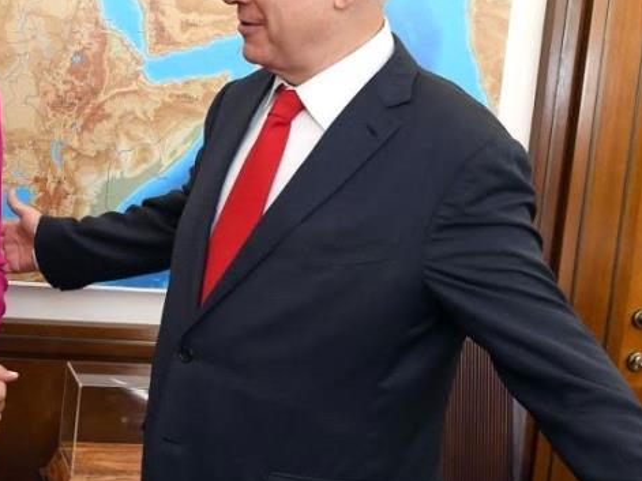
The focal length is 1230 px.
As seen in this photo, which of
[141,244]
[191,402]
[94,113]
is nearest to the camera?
[191,402]

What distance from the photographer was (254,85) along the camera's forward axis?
7.55 ft

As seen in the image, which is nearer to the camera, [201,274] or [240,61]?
[201,274]

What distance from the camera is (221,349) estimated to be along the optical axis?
1.94 meters

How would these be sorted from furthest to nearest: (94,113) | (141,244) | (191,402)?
1. (94,113)
2. (141,244)
3. (191,402)

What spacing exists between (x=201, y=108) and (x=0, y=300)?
1.00 meters

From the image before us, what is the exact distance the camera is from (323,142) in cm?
195

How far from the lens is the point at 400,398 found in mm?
1937

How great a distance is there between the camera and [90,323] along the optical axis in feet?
10.7

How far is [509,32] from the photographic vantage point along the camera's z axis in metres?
3.45

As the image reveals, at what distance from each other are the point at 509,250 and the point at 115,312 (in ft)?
5.55

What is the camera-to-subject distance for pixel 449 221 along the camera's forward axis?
186cm

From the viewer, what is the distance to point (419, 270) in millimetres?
1870

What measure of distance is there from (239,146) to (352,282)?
42 cm

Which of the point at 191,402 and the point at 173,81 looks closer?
the point at 191,402

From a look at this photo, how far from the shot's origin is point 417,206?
73.9 inches

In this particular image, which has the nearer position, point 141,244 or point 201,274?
point 201,274

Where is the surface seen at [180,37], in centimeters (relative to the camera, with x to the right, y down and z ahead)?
(-37, -53, 319)

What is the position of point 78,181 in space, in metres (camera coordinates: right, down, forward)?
(-0.63, -0.15, 3.18)

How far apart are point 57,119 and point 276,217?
4.52 ft

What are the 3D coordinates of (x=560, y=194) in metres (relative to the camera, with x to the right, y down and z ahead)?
(0.67, -0.13, 3.49)

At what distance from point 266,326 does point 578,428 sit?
1.60 ft

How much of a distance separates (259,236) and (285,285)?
0.09 m
